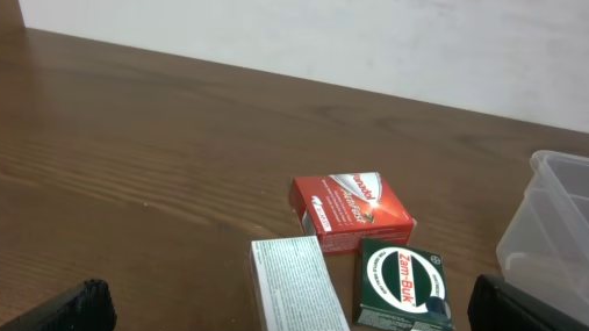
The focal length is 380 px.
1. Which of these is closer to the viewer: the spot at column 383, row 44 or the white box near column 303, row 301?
The white box near column 303, row 301.
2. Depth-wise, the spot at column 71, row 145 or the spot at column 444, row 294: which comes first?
The spot at column 444, row 294.
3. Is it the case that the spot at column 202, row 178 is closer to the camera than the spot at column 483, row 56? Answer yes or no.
Yes.
